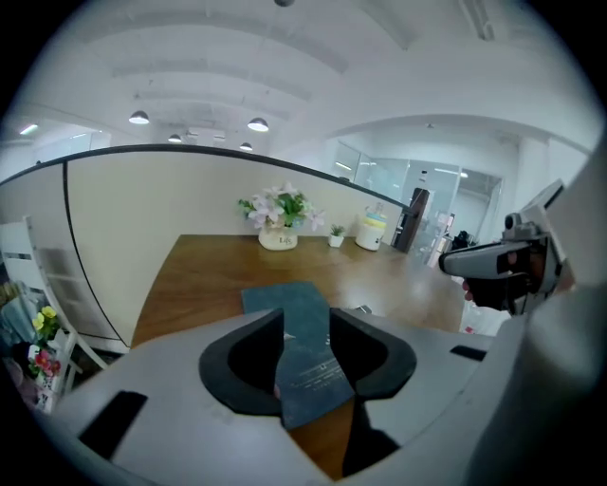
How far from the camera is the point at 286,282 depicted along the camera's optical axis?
306 mm

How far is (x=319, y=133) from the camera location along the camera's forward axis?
110.75 inches

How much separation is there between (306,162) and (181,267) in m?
3.796

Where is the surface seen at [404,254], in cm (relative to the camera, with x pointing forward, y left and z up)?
(67.9, -51.8, -8.1)

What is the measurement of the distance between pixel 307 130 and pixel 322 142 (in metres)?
0.554

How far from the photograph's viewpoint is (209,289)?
0.743ft

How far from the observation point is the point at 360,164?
375.9 cm

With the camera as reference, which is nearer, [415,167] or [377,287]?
[377,287]

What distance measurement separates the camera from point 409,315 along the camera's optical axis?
10.36 inches

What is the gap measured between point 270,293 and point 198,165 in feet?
1.371

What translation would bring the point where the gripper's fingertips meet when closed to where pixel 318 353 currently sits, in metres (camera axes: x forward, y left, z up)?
(0.048, -0.006, -0.095)

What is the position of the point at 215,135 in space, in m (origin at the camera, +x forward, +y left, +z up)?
(3.845, 3.212, 3.665)

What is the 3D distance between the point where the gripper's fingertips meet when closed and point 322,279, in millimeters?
240

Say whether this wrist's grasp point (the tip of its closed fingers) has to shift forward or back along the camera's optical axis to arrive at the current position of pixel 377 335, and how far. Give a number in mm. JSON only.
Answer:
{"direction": "back", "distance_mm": 55}

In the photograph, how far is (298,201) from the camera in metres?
0.414

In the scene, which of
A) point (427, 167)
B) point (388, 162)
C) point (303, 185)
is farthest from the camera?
point (388, 162)

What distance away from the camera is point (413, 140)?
2532mm

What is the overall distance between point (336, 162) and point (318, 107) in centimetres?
143.7

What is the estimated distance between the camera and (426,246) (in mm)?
3101

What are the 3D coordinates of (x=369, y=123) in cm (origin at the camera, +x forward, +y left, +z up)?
(179.5, -97.7, 183.5)

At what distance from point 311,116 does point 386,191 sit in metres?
2.780

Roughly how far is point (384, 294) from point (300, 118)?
4559mm

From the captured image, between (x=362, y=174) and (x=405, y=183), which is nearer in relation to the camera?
(x=405, y=183)

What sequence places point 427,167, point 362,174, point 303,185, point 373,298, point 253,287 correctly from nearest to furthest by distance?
point 253,287 → point 373,298 → point 303,185 → point 427,167 → point 362,174

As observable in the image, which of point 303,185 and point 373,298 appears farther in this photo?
point 303,185

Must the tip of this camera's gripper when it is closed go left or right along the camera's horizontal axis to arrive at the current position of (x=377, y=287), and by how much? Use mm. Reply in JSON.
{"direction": "right", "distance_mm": 180}

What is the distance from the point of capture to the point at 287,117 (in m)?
3.614
